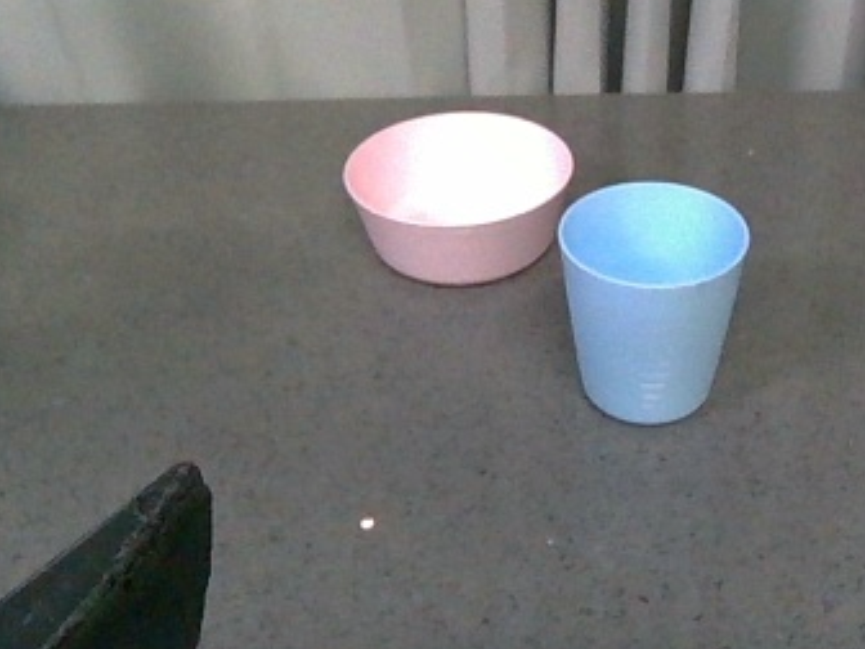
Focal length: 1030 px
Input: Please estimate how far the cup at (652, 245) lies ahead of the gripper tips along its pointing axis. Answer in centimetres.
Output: about 32.0 centimetres
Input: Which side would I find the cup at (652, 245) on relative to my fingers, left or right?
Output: right
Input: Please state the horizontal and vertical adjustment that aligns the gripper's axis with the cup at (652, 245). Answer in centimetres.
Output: right: 3.8 centimetres, then down: 15.3 centimetres
